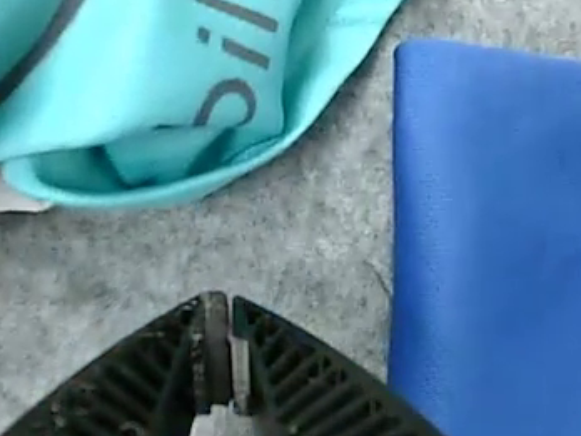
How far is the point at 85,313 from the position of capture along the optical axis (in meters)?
0.158

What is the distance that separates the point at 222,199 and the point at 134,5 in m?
0.060

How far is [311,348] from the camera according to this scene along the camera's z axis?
0.380 feet

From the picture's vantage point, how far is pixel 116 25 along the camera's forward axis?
0.115 meters

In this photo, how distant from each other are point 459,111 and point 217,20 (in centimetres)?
7.3

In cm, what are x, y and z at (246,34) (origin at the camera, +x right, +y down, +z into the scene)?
(-0.8, -3.1, 12.8)

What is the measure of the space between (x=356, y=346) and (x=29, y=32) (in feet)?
0.308

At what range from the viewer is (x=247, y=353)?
0.397 ft

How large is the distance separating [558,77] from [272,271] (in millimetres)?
82

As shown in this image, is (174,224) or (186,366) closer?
(186,366)

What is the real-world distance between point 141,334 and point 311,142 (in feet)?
0.233

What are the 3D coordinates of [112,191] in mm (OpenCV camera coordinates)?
(-33, -5, 138)

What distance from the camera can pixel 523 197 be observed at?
0.176m

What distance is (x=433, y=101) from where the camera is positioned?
0.176 m

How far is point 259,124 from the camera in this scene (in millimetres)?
139

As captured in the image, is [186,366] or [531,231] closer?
[186,366]

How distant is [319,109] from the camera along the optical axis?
0.163 meters

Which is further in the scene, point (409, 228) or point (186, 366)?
point (409, 228)

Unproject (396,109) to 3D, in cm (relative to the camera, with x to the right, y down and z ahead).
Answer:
(2.5, -2.5, 17.6)

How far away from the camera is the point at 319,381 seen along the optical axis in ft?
0.352

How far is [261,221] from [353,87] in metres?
0.039
